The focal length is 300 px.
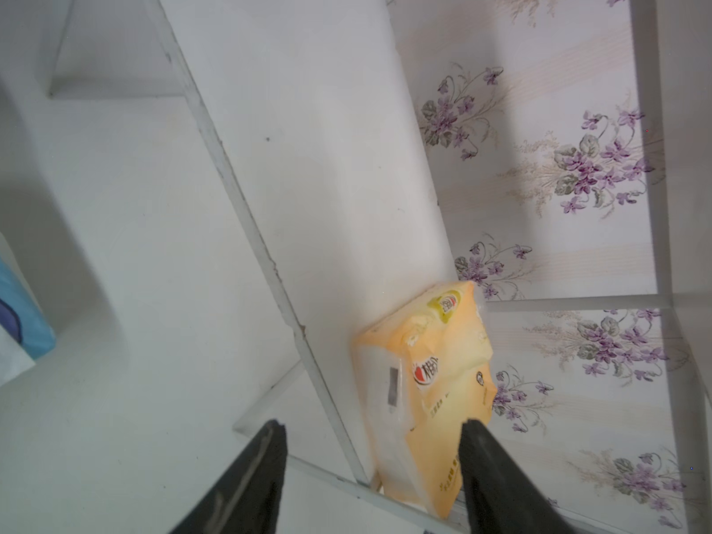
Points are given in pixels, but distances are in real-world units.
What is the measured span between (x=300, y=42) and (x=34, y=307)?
189 millimetres

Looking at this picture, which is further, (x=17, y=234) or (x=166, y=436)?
(x=166, y=436)

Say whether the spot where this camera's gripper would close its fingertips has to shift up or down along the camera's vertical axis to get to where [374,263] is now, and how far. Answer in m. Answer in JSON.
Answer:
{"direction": "up", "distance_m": 0.052}

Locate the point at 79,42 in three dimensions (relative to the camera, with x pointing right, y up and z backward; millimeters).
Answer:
(-203, 154, -229)

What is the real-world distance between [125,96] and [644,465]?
757 millimetres

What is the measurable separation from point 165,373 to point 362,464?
0.175 metres

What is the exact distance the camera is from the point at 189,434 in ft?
0.843

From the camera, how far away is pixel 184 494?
249 millimetres

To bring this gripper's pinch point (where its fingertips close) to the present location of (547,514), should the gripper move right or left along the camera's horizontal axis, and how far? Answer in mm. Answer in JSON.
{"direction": "right", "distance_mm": 34}

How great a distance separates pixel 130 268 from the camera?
0.782 ft

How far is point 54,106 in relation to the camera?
0.705 feet

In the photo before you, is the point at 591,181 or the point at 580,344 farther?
the point at 580,344

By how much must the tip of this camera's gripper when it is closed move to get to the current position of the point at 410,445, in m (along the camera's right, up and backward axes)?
(0.027, -0.044, -0.073)

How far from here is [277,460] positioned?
0.093m

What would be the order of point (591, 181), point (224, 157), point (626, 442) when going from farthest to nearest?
point (626, 442)
point (591, 181)
point (224, 157)

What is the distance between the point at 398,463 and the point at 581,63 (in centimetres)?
44.6

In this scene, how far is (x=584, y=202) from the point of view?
15.00 inches

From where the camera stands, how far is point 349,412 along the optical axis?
17.5cm

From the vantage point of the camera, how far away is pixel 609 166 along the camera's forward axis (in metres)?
0.355

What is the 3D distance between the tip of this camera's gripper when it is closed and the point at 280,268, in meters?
0.083

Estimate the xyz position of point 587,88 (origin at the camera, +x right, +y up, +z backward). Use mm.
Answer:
(280, 201, -346)

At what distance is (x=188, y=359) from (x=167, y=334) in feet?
0.086

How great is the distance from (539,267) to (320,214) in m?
0.399

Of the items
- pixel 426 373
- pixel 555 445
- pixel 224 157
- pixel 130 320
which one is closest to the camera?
pixel 224 157

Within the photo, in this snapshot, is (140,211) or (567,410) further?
(567,410)

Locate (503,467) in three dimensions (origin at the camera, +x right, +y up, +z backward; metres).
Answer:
(0.036, -0.046, -0.072)

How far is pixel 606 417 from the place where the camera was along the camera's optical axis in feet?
1.448
